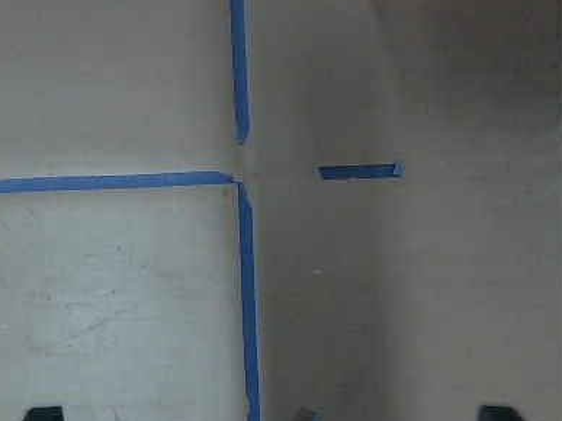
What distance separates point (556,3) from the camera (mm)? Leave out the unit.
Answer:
501
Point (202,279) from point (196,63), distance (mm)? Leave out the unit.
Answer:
162
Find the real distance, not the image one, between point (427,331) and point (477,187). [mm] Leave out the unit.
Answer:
115
